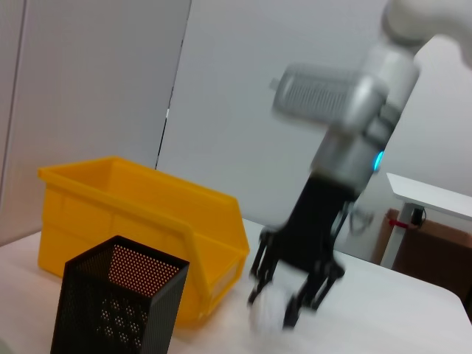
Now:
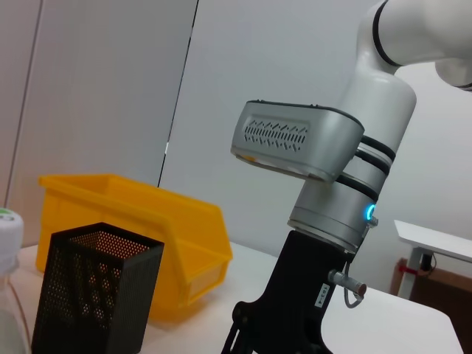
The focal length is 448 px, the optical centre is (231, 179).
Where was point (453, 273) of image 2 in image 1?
[440, 225]
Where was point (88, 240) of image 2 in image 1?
[103, 258]
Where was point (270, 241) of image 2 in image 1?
[277, 215]
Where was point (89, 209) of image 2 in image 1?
[97, 208]
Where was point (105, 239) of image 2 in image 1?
[121, 253]
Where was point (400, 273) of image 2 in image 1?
[390, 225]
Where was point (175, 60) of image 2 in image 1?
[177, 17]
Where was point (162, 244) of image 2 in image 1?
[187, 264]
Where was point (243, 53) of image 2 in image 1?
[253, 11]
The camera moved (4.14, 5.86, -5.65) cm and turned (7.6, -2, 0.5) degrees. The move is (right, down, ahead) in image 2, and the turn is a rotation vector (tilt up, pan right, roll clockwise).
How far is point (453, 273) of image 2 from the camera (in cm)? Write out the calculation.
In image 1: (440, 225)
Lens distortion: small
Without the rotation = (440, 225) rotated by (-7.6, 2, -0.5) degrees = (465, 286)
Parallax in y = 286 − 273 = 13 px
Pixels from centre = 286 − 179 = 107 px
Depth = (focal length × move down − pixels from centre × move ahead) / parallax = (448 × 5.86 − 107 × (-5.65)) / 13 = (2625.28 − (-604.55)) / 13 = 3229.83 / 13 = 248.4 cm
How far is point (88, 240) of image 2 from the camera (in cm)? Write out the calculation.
In image 1: (103, 258)
Lens distortion: small
Without the rotation = (103, 258) rotated by (-7.6, 2, -0.5) degrees = (117, 321)
Parallax in y = 321 − 240 = 81 px
Pixels from centre = 321 − 179 = 142 px
Depth = (focal length × move down − pixels from centre × move ahead) / parallax = (448 × 5.86 − 142 × (-5.65)) / 81 = (2625.28 − (-802.3)) / 81 = 3427.58 / 81 = 42.3 cm
